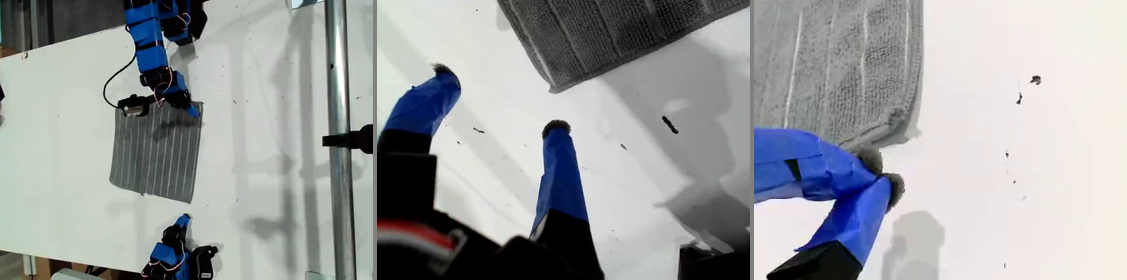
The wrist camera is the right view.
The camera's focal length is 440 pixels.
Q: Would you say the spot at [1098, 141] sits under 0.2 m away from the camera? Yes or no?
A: yes
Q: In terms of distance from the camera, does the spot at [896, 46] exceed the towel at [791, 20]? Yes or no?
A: no
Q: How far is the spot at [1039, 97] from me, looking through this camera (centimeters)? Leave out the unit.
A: 15.1
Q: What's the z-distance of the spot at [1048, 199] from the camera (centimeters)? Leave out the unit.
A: 13.7
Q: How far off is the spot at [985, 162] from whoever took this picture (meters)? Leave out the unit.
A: 0.153
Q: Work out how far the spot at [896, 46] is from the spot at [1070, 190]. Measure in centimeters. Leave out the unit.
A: 10.2
